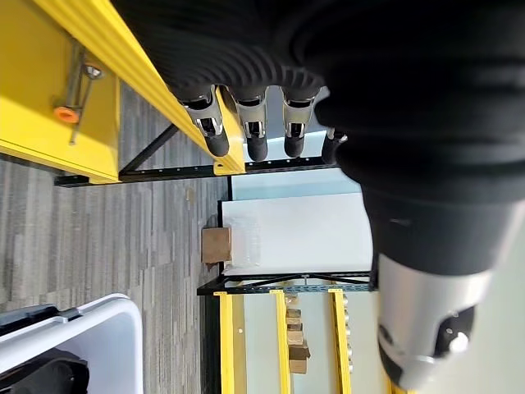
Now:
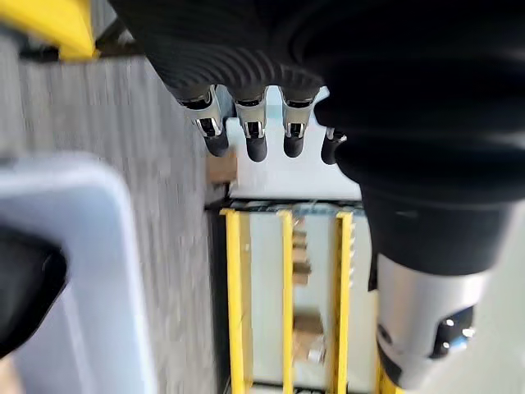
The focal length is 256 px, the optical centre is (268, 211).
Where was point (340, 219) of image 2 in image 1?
[333, 294]
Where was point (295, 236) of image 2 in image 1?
[290, 316]
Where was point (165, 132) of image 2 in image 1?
[166, 225]
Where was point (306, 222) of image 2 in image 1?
[299, 300]
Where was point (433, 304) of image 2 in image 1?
on the gripper
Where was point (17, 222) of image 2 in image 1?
[59, 348]
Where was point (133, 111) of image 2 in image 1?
[140, 212]
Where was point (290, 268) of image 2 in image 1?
[286, 350]
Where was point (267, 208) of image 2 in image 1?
[261, 286]
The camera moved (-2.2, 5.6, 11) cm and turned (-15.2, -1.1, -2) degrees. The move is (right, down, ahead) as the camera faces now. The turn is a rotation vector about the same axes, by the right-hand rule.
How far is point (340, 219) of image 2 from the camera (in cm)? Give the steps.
Same point in image 1: (333, 294)
Lens distortion: small
With the camera's turn undone = (333, 294) rotated by (15.2, 1.1, 2) degrees = (333, 226)
Shift in x = 333 - 340 = -7 px, too small to triangulate
Depth by eye: about 157.9 cm
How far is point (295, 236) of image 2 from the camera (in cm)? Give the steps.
Same point in image 1: (290, 316)
Lens distortion: small
With the camera's turn undone = (290, 316) rotated by (15.2, 1.1, 2) degrees = (291, 244)
Shift in y = 244 - 236 = 8 px, too small to triangulate
Depth by eye: about 153.9 cm
